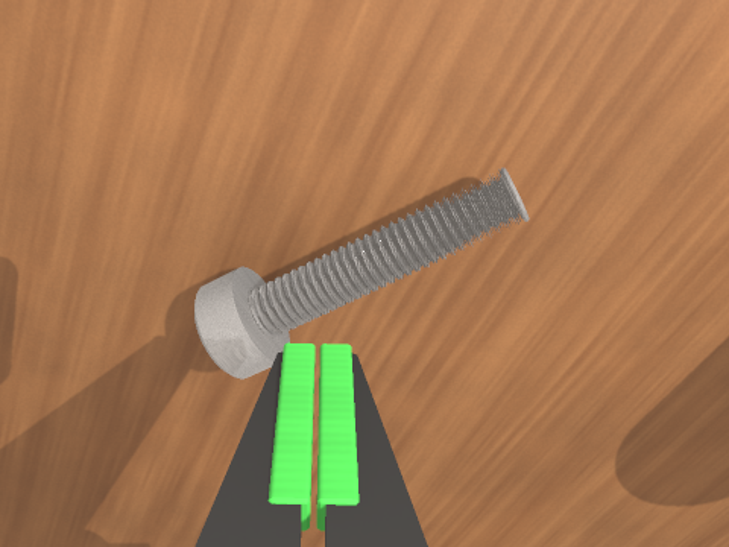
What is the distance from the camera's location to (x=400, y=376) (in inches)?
8.40

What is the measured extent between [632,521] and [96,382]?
22.6cm

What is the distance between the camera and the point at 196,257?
183 millimetres

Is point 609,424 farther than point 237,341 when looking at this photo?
Yes

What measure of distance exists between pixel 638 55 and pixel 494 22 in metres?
0.038

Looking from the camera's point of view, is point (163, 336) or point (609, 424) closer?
point (163, 336)

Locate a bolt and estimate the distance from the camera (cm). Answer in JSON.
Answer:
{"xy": [312, 290], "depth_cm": 16.8}

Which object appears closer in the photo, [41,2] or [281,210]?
[41,2]

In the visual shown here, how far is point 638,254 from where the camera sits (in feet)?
0.623

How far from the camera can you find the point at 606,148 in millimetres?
170

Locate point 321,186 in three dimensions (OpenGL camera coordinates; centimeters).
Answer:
(-1.2, 2.5, -17.2)

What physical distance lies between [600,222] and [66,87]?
0.502 feet

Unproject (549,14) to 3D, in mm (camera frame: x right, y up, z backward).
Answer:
(45, 63, -150)

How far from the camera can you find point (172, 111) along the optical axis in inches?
6.24

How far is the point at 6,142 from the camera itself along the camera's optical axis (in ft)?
0.527

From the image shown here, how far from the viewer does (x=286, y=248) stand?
183 mm

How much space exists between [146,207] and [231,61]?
50 millimetres

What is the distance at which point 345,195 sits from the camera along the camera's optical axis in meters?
0.174
